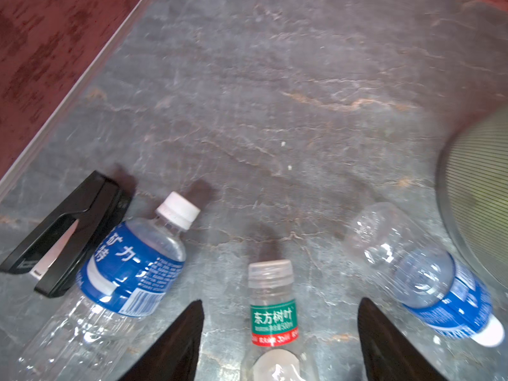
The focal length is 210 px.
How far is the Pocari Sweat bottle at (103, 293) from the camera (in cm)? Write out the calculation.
Physical size ≈ 5.4 cm
Opposite edges: (77, 274), (140, 319)
Apparent size = √((140 − 77)² + (319 − 274)²) = 77 px
Depth = focal length × physical size / apparent size = 210 × 5.4 / 77 = 14.7 cm
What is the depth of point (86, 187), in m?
0.20
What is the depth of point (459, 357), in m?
0.22
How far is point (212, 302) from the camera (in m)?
0.21
